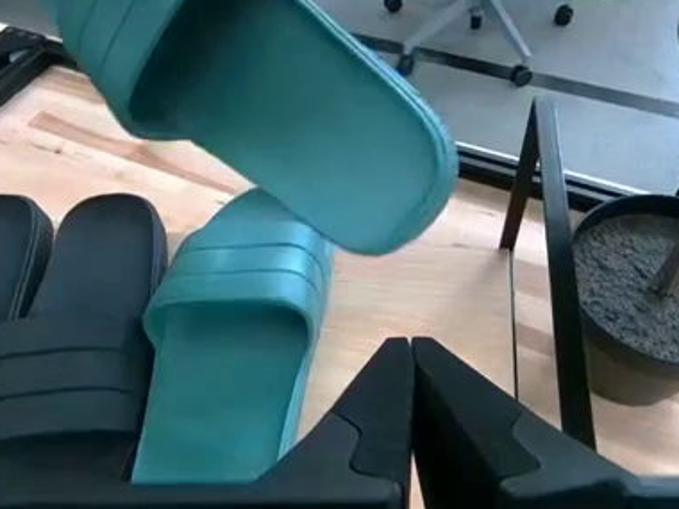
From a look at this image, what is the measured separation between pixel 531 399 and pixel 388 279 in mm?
124

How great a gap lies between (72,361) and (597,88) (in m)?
2.103

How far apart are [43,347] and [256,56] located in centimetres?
19.9

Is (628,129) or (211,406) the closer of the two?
(211,406)

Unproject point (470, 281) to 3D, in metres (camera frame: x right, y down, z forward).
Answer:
(0.092, 0.019, 0.403)

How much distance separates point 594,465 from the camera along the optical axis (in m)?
0.060

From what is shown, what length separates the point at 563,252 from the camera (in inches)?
9.54

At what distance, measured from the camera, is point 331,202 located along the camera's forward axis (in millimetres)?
290

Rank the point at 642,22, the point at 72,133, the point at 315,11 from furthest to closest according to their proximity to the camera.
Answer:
the point at 642,22 → the point at 72,133 → the point at 315,11

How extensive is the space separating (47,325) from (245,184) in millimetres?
250

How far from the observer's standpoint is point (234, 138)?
300 millimetres

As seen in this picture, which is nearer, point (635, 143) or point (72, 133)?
point (72, 133)

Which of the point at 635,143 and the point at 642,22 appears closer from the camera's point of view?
the point at 635,143

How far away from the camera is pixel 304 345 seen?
0.348 metres

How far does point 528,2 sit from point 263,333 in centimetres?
245.1

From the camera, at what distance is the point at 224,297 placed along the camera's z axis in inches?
13.02

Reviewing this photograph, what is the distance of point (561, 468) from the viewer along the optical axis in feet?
0.194

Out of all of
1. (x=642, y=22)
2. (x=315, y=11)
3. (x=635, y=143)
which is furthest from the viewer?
(x=642, y=22)

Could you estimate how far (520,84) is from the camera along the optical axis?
2085 millimetres

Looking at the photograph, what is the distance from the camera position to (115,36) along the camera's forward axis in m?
0.272

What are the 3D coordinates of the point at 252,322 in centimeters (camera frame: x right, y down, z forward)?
(-5.3, 4.2, 36.1)

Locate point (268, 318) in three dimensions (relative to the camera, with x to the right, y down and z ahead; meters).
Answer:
(-0.043, 0.040, 0.360)

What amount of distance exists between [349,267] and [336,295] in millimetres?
26
